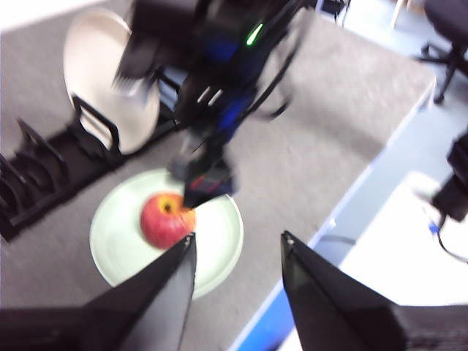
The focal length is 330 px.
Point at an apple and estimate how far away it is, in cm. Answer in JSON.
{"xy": [166, 221], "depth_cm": 43.4}
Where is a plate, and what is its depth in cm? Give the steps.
Pixel: (98, 34)
Edges: (76, 17), (140, 147)
Size in pixels = sqrt((140 - 76)**2 + (147 - 17)**2) = 145 px
Actual size ~ 20.6 cm
Depth = focal length * actual size / size in pixels = 330 * 20.6 / 145 = 46.9 cm
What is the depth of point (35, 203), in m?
0.455
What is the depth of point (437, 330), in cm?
5.2
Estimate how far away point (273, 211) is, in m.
0.514
